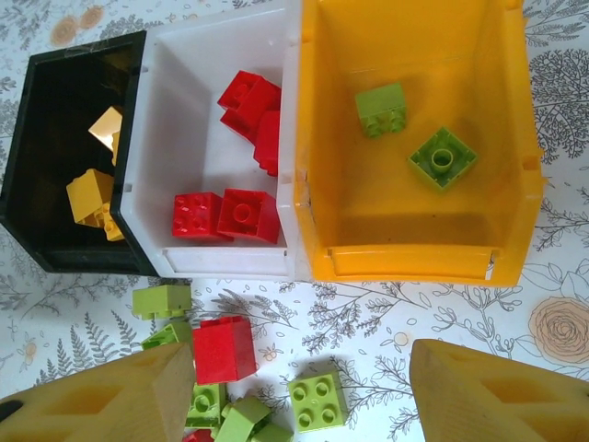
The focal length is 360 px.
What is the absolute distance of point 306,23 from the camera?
0.221 metres

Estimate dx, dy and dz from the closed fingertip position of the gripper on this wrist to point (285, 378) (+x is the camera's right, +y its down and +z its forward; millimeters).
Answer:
(-10, 79, 167)

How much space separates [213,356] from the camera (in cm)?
24.7

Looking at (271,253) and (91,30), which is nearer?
(271,253)

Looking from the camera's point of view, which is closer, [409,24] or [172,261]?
[409,24]

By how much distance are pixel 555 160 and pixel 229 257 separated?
0.744ft

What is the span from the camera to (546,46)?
9.90 inches

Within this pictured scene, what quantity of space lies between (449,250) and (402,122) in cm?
10.5

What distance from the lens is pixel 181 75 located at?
0.936 feet

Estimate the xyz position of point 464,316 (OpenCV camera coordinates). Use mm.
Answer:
(109, 62, 233)

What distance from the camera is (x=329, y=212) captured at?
0.784 ft

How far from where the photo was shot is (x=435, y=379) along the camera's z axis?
0.256 ft

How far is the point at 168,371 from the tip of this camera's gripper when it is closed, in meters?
0.033

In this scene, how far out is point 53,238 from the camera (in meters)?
0.307

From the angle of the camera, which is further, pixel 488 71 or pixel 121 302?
pixel 121 302

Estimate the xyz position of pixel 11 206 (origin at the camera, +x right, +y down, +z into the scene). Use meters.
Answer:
(-0.223, -0.011, 0.277)

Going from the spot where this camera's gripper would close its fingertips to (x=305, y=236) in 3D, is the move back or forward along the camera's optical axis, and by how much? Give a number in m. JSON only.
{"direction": "forward", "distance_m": 0.118}

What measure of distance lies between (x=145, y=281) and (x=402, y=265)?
0.221 meters

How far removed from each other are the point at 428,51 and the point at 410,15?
0.129 ft

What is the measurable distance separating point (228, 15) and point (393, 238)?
0.628 ft

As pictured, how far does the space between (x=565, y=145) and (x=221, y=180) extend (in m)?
0.253

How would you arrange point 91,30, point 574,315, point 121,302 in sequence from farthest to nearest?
point 91,30 → point 121,302 → point 574,315

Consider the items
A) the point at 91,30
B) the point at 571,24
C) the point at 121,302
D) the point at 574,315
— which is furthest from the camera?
the point at 91,30

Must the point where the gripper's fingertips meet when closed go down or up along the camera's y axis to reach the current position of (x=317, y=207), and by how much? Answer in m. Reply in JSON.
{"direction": "up", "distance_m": 0.043}

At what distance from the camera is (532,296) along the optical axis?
0.224 metres

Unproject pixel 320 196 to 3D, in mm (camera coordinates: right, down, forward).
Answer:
(14, -14, 216)

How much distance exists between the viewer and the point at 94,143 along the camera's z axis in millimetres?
350
